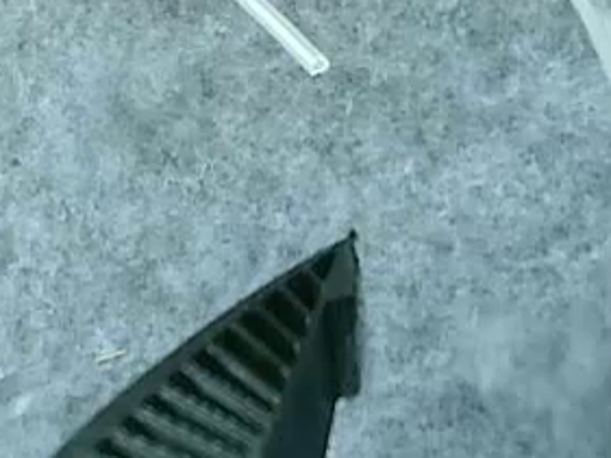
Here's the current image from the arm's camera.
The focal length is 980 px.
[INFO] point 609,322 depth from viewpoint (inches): 5
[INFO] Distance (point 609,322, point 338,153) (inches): 2
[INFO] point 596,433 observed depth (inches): 5
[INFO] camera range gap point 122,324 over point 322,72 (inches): 1
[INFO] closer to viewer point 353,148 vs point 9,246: point 353,148
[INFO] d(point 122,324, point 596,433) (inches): 3
